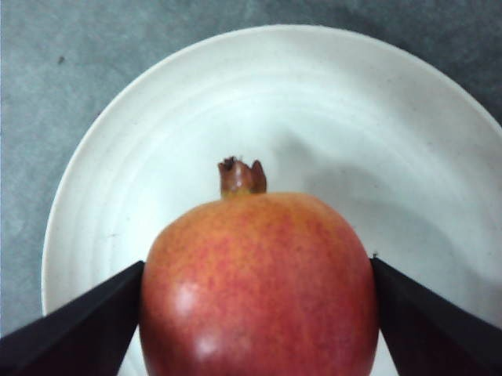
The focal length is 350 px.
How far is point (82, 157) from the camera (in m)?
0.158
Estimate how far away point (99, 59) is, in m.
0.187
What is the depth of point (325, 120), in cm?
15.2
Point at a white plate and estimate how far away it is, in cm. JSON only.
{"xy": [353, 123], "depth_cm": 15.0}
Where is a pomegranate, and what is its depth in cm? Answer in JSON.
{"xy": [259, 287], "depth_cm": 8.3}
